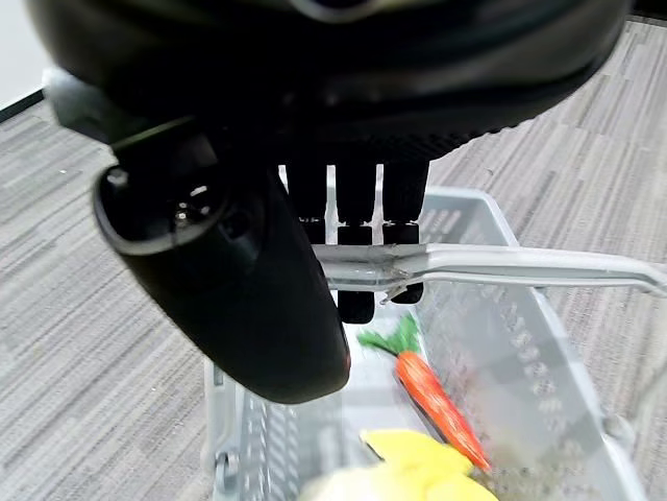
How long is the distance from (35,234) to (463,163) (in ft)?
4.618

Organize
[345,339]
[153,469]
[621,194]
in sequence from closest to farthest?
[345,339], [153,469], [621,194]

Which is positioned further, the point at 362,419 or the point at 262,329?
the point at 362,419

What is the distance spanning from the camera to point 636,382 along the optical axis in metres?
0.571

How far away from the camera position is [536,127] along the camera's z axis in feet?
3.471

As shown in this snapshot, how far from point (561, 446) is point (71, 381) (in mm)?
877

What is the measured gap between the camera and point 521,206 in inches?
34.03

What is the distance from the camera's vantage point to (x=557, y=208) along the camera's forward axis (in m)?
0.846

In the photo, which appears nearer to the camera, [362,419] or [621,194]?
[362,419]

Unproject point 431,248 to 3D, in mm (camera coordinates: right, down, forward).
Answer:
(35, -4, 111)

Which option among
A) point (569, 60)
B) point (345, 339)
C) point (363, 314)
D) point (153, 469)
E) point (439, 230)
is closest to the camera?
point (569, 60)

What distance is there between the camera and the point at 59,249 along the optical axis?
0.973m

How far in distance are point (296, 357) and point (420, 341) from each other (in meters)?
0.432

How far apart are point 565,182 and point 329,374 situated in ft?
3.559

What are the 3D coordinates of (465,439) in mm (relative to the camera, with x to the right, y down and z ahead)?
(150, 202, 354)

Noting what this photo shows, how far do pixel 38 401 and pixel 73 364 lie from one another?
3.55 inches

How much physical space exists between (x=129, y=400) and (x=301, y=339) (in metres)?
0.753

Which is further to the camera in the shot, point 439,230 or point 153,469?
point 153,469

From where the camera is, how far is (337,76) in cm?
5.1

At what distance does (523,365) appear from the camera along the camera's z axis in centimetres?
28.5

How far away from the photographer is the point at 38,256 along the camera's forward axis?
0.968m

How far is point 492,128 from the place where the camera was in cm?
6.4

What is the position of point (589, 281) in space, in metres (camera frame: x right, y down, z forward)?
(0.124, 0.010, 0.151)
